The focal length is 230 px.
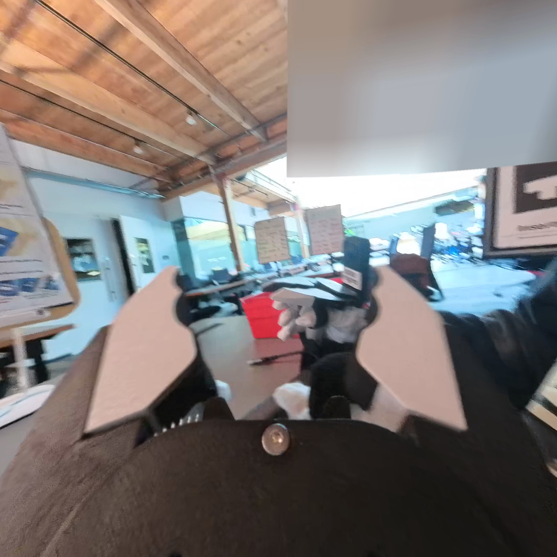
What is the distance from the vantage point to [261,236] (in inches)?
68.06

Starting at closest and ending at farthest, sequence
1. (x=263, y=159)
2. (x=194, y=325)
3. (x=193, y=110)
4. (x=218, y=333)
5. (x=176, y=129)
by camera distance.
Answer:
1. (x=218, y=333)
2. (x=194, y=325)
3. (x=193, y=110)
4. (x=176, y=129)
5. (x=263, y=159)

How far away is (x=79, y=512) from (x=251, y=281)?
132.82 inches

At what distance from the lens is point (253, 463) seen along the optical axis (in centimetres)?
4.6

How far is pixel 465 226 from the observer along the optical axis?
4798 mm

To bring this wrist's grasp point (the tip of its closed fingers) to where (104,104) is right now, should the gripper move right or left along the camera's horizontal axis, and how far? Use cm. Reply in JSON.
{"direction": "left", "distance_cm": 221.0}

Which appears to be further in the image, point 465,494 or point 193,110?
point 193,110

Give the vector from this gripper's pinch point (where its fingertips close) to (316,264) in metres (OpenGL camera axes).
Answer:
(0.629, 0.227, -3.703)

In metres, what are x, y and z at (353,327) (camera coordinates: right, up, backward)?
(0.111, -0.073, -0.345)

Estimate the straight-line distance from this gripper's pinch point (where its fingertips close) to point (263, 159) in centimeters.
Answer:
504.8

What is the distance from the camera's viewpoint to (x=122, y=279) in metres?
4.706

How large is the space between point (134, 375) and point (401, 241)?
4.935 m

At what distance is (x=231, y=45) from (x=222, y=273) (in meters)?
3.208

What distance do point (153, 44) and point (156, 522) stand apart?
3.412m

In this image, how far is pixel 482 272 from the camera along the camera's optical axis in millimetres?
4219

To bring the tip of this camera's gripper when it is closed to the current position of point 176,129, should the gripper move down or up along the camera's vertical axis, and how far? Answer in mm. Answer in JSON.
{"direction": "up", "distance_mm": 2557}

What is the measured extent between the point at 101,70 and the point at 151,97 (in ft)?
1.991

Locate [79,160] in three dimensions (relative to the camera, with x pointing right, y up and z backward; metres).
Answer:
(-3.588, 2.125, -4.222)

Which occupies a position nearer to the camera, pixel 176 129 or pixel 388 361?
pixel 388 361

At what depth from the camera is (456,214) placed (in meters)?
4.854

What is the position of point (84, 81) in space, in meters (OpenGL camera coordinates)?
(-2.306, 2.344, -2.775)

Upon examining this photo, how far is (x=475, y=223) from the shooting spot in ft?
15.298

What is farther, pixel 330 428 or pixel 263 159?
pixel 263 159

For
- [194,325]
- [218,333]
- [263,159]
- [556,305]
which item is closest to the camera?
[556,305]

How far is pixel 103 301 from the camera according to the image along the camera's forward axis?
436.5 cm

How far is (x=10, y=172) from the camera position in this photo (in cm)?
48.7

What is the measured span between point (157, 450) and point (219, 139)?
5.416 m
